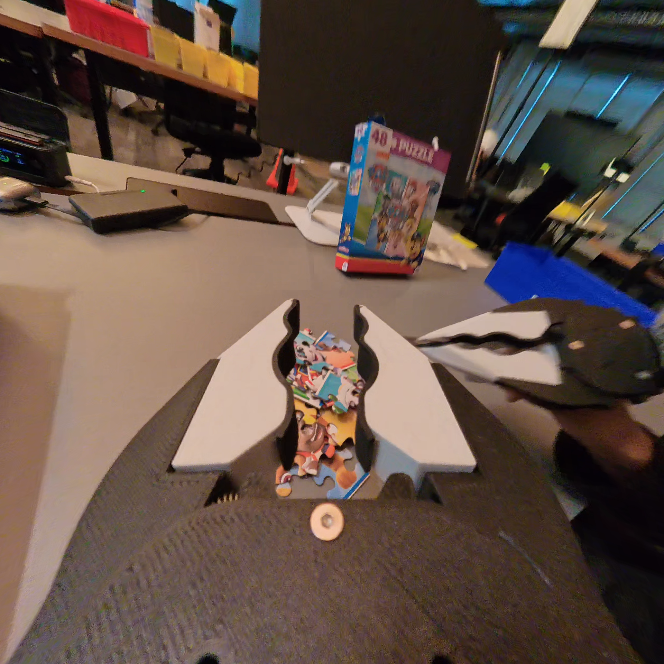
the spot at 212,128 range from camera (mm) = 1781
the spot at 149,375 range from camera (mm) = 242
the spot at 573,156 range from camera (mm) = 4828
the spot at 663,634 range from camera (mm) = 214
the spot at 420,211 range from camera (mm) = 501
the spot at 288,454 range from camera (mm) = 73
